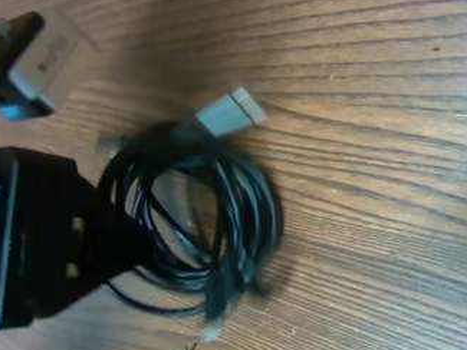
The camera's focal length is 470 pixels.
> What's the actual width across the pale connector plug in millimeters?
22 mm
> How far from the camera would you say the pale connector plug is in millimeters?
261 mm
